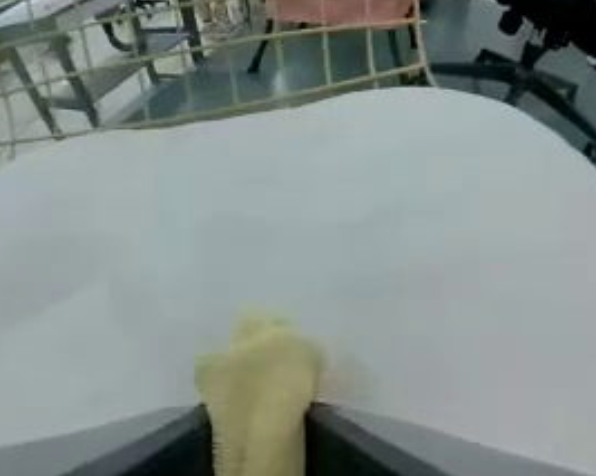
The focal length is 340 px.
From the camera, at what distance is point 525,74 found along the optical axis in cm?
80.1

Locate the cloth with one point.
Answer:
(262,472)

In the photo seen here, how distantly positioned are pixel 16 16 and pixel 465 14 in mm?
2245

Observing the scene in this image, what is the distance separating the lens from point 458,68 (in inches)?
39.63

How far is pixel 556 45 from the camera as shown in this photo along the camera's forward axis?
2.481ft

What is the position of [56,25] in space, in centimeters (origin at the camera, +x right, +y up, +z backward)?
(-68.1, 61.5, -71.8)

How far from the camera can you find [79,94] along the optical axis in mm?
913

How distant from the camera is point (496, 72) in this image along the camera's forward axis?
94.7 centimetres

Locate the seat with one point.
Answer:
[309,215]

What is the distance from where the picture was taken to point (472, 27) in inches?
61.11

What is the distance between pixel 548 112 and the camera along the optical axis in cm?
101.0

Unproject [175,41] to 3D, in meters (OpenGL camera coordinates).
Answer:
(-0.517, 0.852, -1.254)

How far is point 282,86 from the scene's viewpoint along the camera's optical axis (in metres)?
1.174

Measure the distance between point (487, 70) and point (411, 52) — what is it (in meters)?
0.474
